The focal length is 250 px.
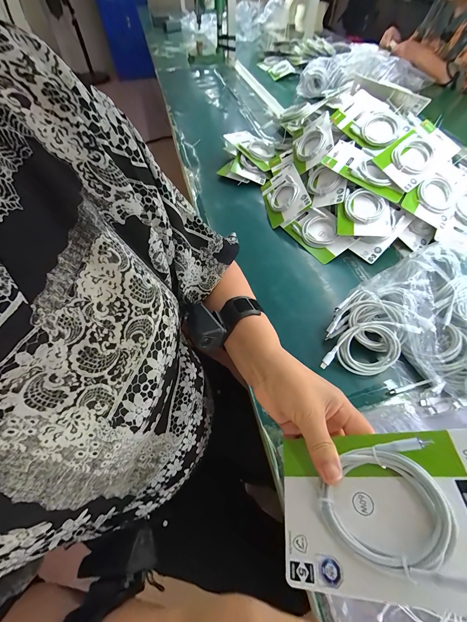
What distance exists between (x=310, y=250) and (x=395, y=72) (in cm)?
124.8

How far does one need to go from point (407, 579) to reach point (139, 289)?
268 mm

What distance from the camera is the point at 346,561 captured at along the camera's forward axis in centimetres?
17.7

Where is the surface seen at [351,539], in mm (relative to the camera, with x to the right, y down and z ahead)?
(84, 162, 177)

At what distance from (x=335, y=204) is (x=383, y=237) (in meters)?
0.125

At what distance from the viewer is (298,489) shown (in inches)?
8.67

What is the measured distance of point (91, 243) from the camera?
18.2 centimetres

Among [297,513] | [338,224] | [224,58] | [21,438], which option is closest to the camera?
[21,438]

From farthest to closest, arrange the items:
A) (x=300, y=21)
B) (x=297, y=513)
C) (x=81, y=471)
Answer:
1. (x=300, y=21)
2. (x=297, y=513)
3. (x=81, y=471)

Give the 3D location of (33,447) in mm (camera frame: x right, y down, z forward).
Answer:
(-135, 92, 168)

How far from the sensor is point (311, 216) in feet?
1.889

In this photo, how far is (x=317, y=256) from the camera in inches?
21.45

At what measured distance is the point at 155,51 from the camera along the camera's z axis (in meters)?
1.495

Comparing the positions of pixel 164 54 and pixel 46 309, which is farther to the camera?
pixel 164 54

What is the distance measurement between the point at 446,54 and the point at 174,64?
1437 millimetres

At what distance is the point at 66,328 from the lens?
0.602 feet

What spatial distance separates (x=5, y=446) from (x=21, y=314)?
0.087 m

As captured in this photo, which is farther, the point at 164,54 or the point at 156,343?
the point at 164,54

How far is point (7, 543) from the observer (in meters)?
0.154

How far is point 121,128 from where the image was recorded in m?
0.208

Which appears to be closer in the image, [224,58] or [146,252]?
[146,252]

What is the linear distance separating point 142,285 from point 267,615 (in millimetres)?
251

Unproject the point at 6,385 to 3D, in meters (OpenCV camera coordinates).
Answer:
(-0.141, 0.047, 0.156)
